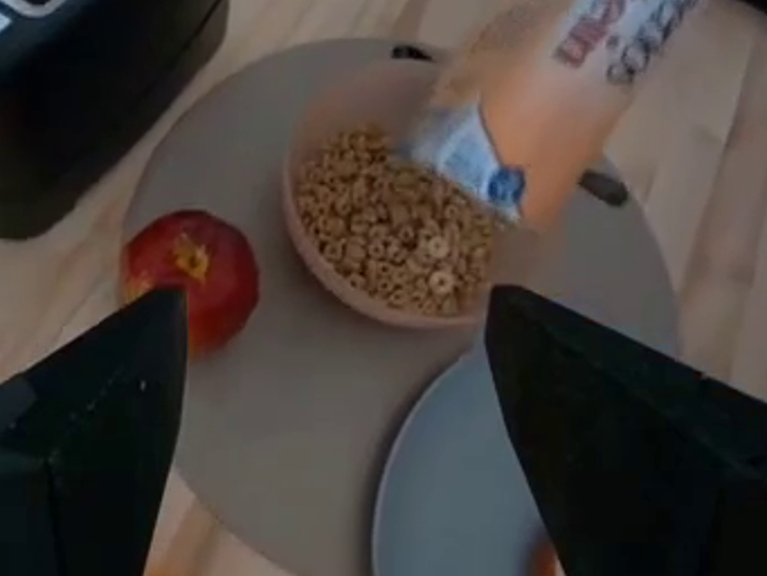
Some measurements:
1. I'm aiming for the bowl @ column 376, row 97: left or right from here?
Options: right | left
right
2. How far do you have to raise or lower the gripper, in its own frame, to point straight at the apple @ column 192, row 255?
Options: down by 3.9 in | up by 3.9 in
down by 3.9 in
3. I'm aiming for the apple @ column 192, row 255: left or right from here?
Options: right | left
left
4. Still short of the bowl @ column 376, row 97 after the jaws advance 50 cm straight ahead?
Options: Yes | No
No
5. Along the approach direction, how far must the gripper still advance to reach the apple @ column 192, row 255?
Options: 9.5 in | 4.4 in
9.5 in
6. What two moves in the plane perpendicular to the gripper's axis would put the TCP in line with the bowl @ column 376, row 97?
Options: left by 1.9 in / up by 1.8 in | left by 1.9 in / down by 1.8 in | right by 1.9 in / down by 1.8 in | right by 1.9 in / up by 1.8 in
right by 1.9 in / down by 1.8 in
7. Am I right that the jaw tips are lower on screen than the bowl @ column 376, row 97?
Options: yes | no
yes
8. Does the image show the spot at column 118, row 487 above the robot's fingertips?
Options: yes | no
no
